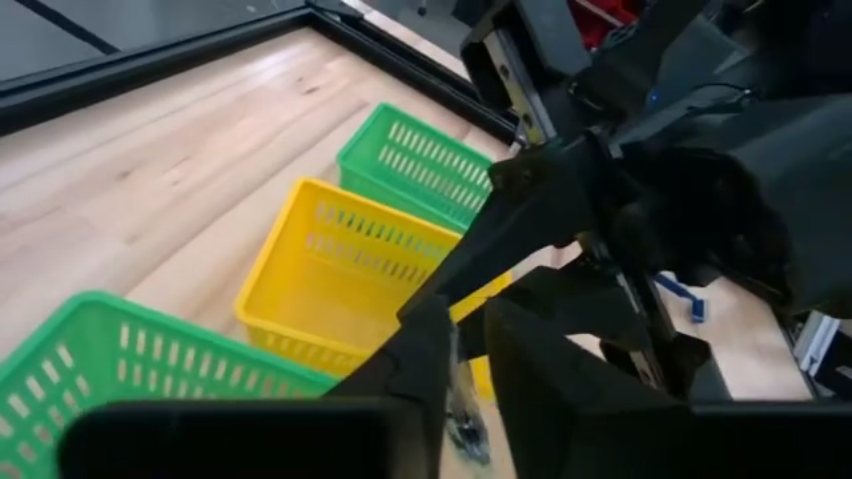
(1) How far are the tips of the gripper jaws from the yellow bin near (350, 254)?
Solution: About 20.7 centimeters from the yellow bin near (350, 254).
(2) How far to go forward till I'm level with the green bin near (409, 166)?
Solution: Close to 30.6 centimeters.
(3) hmm, the green bin near (409, 166)... left of my hand or right?
Solution: My answer: left.
